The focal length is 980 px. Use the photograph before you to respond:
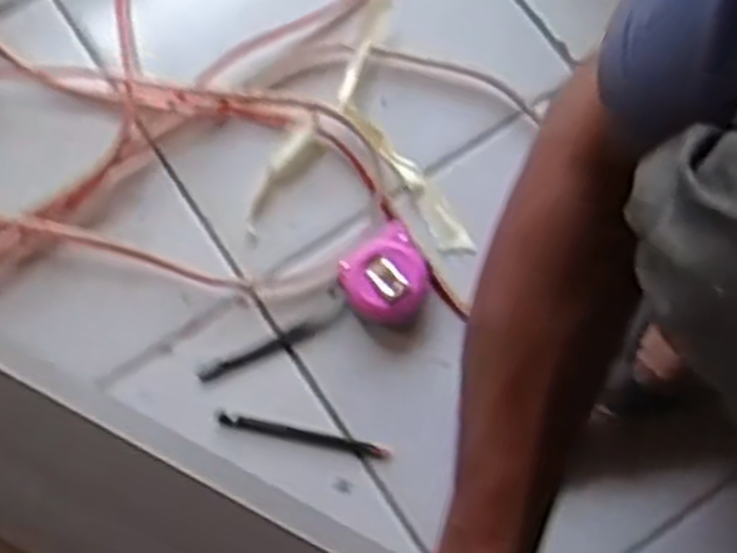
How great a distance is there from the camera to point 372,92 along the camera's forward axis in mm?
742

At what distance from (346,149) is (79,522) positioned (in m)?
0.317

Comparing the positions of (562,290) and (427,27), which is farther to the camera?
(427,27)

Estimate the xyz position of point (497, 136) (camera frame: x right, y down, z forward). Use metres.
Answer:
(0.096, -0.105, 0.725)

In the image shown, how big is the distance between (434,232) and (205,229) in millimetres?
167

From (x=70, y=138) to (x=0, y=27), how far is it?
11.5 centimetres

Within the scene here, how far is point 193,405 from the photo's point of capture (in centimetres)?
68.0

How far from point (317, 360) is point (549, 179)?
312 mm

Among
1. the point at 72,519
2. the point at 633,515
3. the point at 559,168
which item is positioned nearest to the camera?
the point at 559,168

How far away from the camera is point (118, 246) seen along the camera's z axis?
0.699m

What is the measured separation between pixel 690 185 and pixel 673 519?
433 mm

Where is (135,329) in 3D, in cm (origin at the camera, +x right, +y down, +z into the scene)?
(-16.4, 3.7, 69.0)

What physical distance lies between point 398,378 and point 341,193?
14.1cm

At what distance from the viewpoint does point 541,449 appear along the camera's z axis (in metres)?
0.445

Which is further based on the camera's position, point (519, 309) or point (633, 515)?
point (633, 515)

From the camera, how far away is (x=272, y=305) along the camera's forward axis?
27.41 inches

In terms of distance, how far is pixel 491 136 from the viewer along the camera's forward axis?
0.727m

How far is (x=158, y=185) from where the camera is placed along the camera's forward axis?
71.7cm

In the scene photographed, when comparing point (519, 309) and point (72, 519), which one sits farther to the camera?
point (72, 519)

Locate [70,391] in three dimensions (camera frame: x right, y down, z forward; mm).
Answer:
(-189, 73, 622)

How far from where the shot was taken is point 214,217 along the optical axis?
2.345 feet

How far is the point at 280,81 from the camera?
28.68 inches

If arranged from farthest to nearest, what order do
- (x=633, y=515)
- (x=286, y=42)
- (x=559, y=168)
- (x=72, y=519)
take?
(x=286, y=42)
(x=633, y=515)
(x=72, y=519)
(x=559, y=168)
